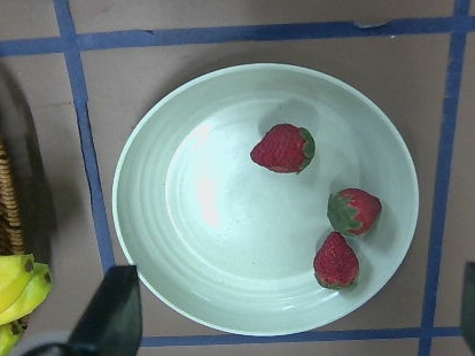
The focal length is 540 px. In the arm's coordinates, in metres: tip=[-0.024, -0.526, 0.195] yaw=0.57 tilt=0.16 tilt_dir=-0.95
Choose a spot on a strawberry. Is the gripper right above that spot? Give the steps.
Strawberry: pixel (283, 151)
Going straight down, the gripper lands at: (283, 99)
Gap right in the image ≈ -0.001 m
Gap up in the image ≈ -0.023 m
Image right, in the arm's axes = (cos(yaw), sin(yaw)) = (cos(0.57), sin(0.57)) = (0.842, 0.540)
Image up, in the arm's axes = (-sin(yaw), cos(yaw)) = (-0.540, 0.842)
Move = gap right · image right + gap up · image up = -0.001 · (0.842, 0.540) + (-0.023) · (-0.540, 0.842) = (0.012, -0.020) m
Target = tip + move = (-0.024, -0.526) + (0.012, -0.020) = (-0.012, -0.546) m
Distance to move = √(0.012² + (-0.020)²) = 0.023 m
Lined up (within 0.02 m)? 0.023 ≥ 0.02, so no
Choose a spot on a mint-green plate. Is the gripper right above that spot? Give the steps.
Mint-green plate: pixel (220, 232)
Going straight down, the gripper lands at: (283, 99)
Gap right in the image ≈ -0.044 m
Gap up in the image ≈ -0.096 m
Image right, in the arm's axes = (cos(yaw), sin(yaw)) = (cos(0.57), sin(0.57)) = (0.842, 0.540)
Image up, in the arm's axes = (-sin(yaw), cos(yaw)) = (-0.540, 0.842)
Move = gap right · image right + gap up · image up = -0.044 · (0.842, 0.540) + (-0.096) · (-0.540, 0.842) = (0.015, -0.105) m
Target = tip + move = (-0.024, -0.526) + (0.015, -0.105) = (-0.009, -0.631) m
Distance to move = √(0.015² + (-0.105)²) = 0.106 m
Lined up (within 0.02 m)? 0.106 ≥ 0.02, so no
